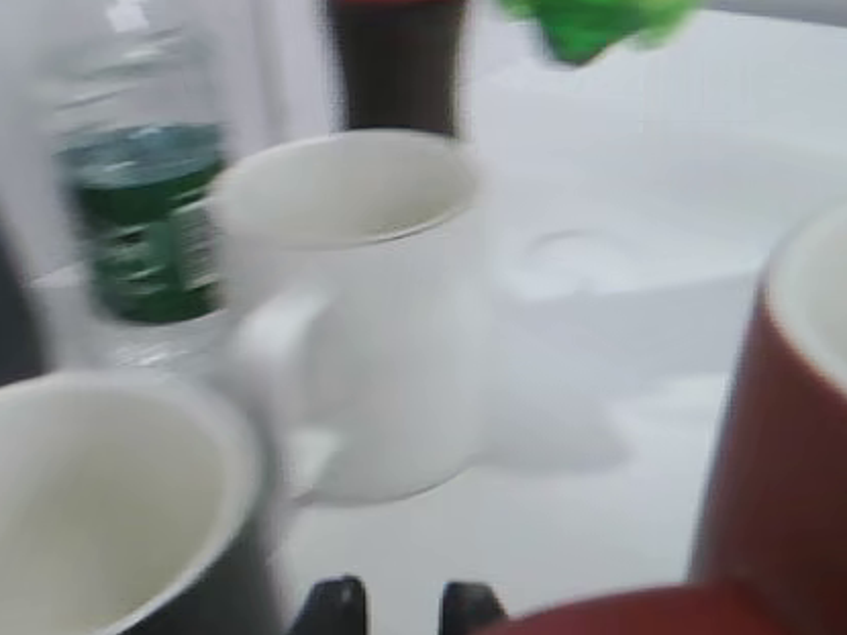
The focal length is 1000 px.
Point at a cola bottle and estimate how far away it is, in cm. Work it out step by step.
Location: (396, 21)
Endpoints: (331, 33), (462, 33)
Size in pixels = 462 − 331 = 131 px
Actual size ≈ 5.1 cm
Depth = focal length × actual size / size in pixels = 1000 × 5.1 / 131 = 38.9 cm
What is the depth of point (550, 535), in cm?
28.9
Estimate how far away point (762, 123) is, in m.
0.552
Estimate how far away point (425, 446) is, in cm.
30.0
